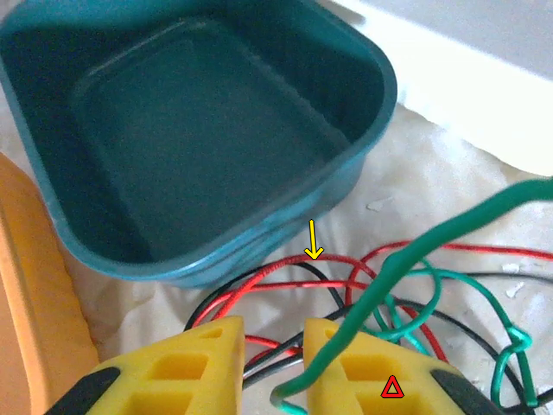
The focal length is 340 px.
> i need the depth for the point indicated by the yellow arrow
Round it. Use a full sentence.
The range from the camera to the point indicated by the yellow arrow is 18 centimetres.
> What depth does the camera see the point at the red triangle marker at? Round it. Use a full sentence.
Along the camera's viewing axis, the point at the red triangle marker is 6 centimetres out.
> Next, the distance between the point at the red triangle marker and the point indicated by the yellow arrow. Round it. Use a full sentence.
The distance from the point at the red triangle marker to the point indicated by the yellow arrow is 12 centimetres.
